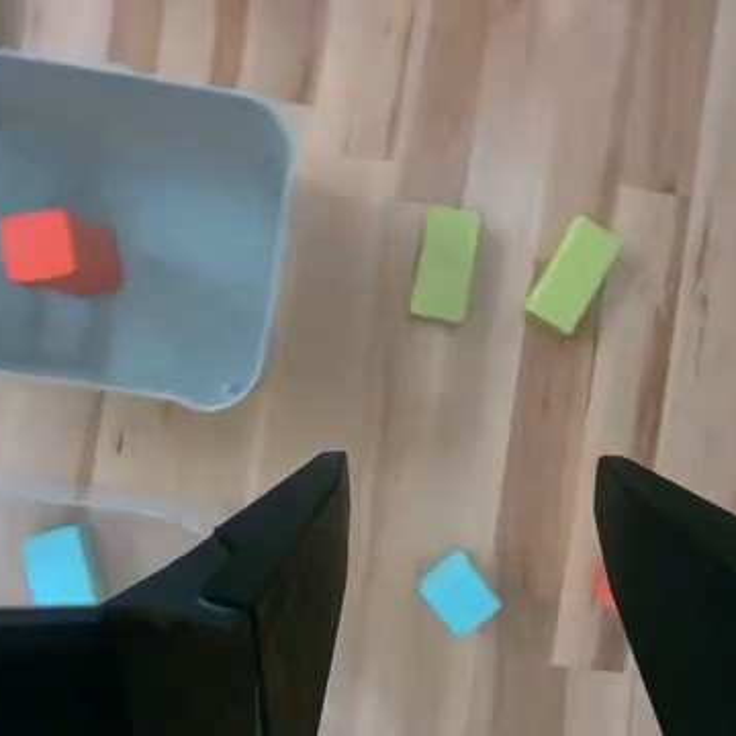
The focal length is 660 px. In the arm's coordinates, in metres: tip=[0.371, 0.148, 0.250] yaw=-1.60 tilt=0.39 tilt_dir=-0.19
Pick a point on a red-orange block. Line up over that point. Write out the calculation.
Red-orange block: at (56, 248)
Spot straight below the gripper: (421, 425)
Gap right in the picture ≈ -0.164 m
Gap up in the picture ≈ 0.081 m
Picture right, in the arm's axes = (cos(yaw), sin(yaw)) = (cos(-1.60), sin(-1.60)) = (-0.029, -1.000)
Picture up, in the arm's axes = (-sin(yaw), cos(yaw)) = (1.000, -0.029)
Move = gap right × picture right + gap up × picture up = -0.164 × (-0.029, -1.000) + 0.081 × (1.000, -0.029) = (0.086, 0.162) m
Goal = tip + move = (0.371, 0.148) + (0.086, 0.162) = (0.457, 0.310) m
Distance to move = √(0.086² + 0.162²) = 0.183 m
Lined up already (within 0.02 m)? 0.183 ≥ 0.02, so no
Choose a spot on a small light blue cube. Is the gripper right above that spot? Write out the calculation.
Small light blue cube: at (456, 593)
Spot straight below the gripper: (421, 425)
Gap right in the picture ≈ 0.018 m
Gap up in the picture ≈ -0.086 m
Picture right, in the arm's axes = (cos(yaw), sin(yaw)) = (cos(-1.60), sin(-1.60)) = (-0.029, -1.000)
Picture up, in the arm's axes = (-sin(yaw), cos(yaw)) = (1.000, -0.029)
Move = gap right × picture right + gap up × picture up = 0.018 × (-0.029, -1.000) + (-0.086) × (1.000, -0.029) = (-0.087, -0.016) m
Goal = tip + move = (0.371, 0.148) + (-0.087, -0.016) = (0.284, 0.132) m
Distance to move = √((-0.087)² + (-0.016)²) = 0.088 m
Lined up (within 0.02 m)? 0.088 ≥ 0.02, so no
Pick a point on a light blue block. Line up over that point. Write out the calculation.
Light blue block: at (56, 550)
Spot straight below the gripper: (421, 425)
Gap right in the picture ≈ -0.184 m
Gap up in the picture ≈ -0.061 m
Picture right, in the arm's axes = (cos(yaw), sin(yaw)) = (cos(-1.60), sin(-1.60)) = (-0.029, -1.000)
Picture up, in the arm's axes = (-sin(yaw), cos(yaw)) = (1.000, -0.029)
Move = gap right × picture right + gap up × picture up = -0.184 × (-0.029, -1.000) + (-0.061) × (1.000, -0.029) = (-0.056, 0.186) m
Goal = tip + move = (0.371, 0.148) + (-0.056, 0.186) = (0.315, 0.334) m
Distance to move = √((-0.056)² + 0.186²) = 0.194 m
Lined up already (within 0.02 m)? 0.194 ≥ 0.02, so no
